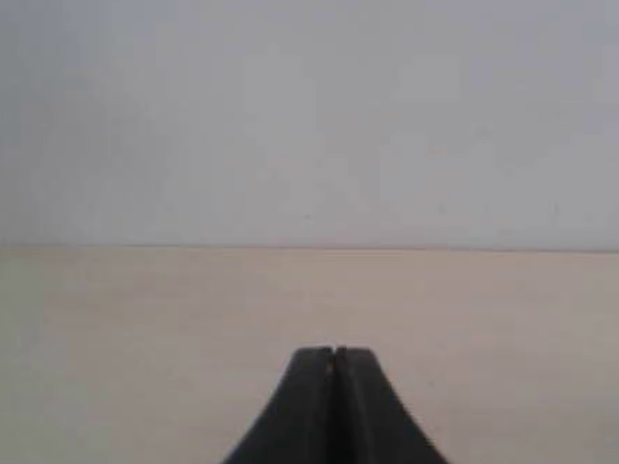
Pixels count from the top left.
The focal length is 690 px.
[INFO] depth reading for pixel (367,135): 25 inches
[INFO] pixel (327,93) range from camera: 24 inches
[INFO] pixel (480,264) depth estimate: 26 inches
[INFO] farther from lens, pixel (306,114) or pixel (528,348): Pixel (306,114)
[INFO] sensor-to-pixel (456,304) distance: 23 inches
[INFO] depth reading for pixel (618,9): 22 inches
